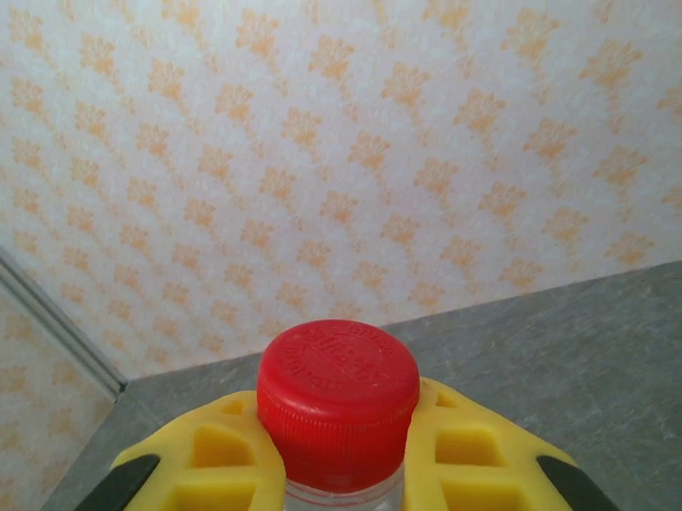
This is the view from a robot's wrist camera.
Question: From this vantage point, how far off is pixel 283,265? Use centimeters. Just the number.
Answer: 67.4

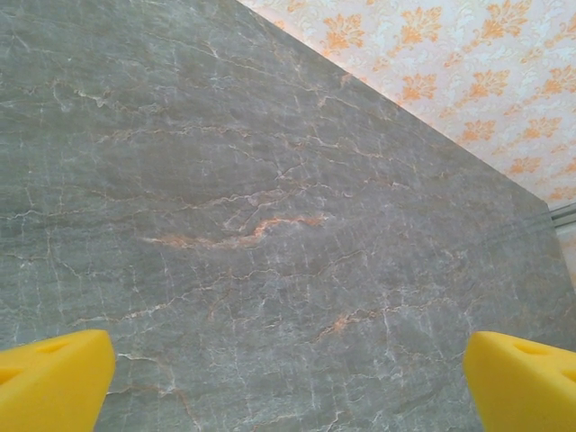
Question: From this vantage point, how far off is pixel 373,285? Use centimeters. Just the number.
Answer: 36.4

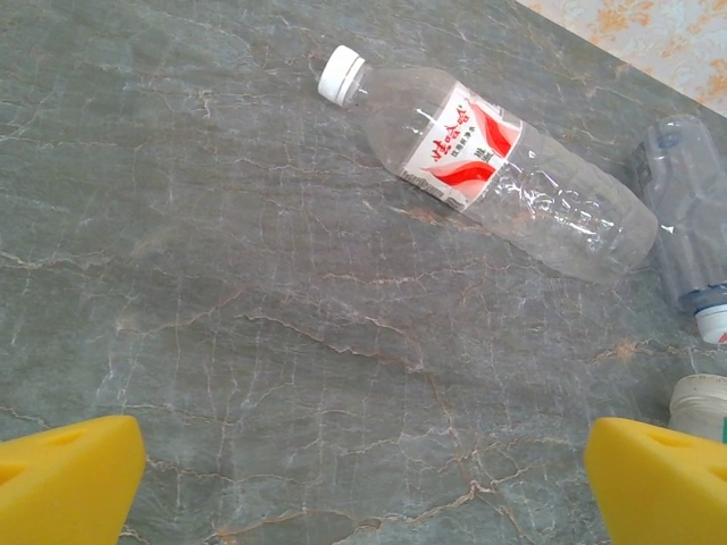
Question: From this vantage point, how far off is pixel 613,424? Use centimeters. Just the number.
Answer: 8.6

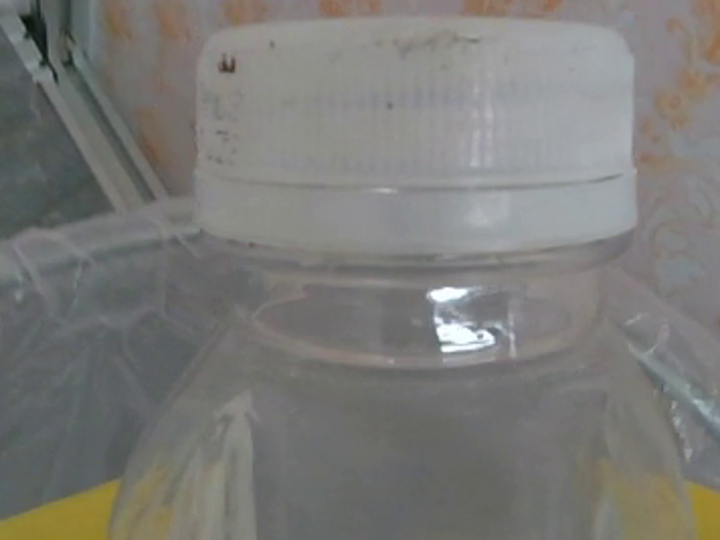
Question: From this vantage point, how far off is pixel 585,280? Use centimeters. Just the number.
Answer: 8.0

